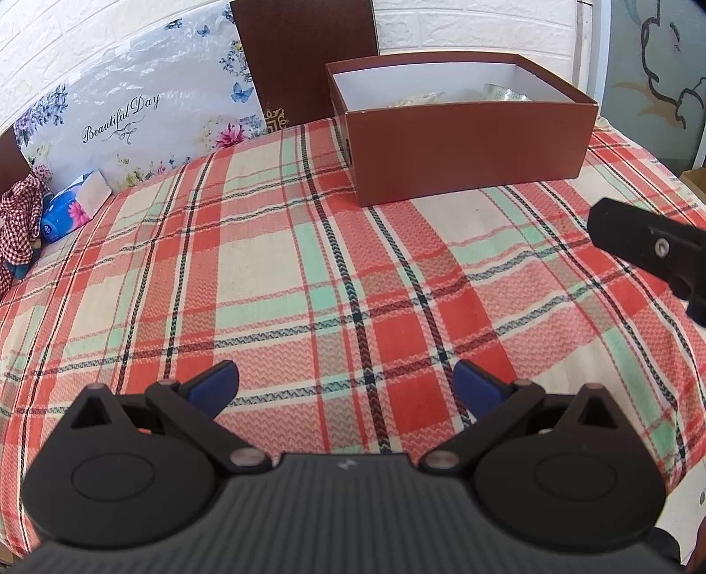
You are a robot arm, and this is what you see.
Query: what is distance of the floral cushion at pixel [128, 119] to the camera
Answer in centimetres.
Result: 41 centimetres
Query: Less than 20 centimetres between the lens and the point at [578, 177]?
Result: no
Query: Give the range difference of the blue tissue pack at pixel [73, 205] relative to the point at [319, 384]. Answer in centimetres.
Result: 19 centimetres
Query: Checking: how far is the point at [488, 426] from my camera right now in centimetres?
Result: 7 centimetres
